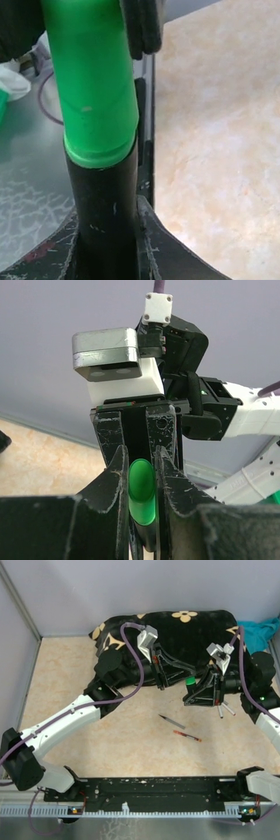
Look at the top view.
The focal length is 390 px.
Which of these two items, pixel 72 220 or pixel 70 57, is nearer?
pixel 70 57

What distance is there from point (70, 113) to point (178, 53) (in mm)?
677

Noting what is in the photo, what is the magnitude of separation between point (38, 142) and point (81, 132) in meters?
0.699

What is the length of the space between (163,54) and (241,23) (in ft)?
0.498

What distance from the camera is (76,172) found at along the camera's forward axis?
9.0 centimetres

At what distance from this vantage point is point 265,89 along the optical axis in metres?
0.585

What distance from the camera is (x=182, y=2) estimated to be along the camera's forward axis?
0.834 m

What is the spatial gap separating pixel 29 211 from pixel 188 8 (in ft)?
1.754

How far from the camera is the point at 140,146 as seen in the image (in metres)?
0.631

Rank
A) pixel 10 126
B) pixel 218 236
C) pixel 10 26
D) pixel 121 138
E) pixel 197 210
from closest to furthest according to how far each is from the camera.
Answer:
pixel 10 26, pixel 121 138, pixel 218 236, pixel 197 210, pixel 10 126

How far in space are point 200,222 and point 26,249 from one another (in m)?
0.282

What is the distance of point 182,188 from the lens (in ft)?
1.786

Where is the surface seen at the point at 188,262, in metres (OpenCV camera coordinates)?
(0.011, 0.027, 0.085)

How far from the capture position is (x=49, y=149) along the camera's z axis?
0.726 meters

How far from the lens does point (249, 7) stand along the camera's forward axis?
71.8 cm

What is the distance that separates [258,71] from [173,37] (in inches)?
8.69

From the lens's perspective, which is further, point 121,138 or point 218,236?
point 218,236

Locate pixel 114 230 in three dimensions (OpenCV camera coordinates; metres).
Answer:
(-0.007, 0.023, 0.099)

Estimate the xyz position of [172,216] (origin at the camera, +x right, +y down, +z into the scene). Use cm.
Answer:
(4.4, 10.4, 52.3)

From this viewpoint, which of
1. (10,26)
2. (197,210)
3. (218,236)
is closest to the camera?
(10,26)

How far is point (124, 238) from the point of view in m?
0.102

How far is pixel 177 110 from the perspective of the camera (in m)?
0.643

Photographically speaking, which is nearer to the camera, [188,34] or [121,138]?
[121,138]
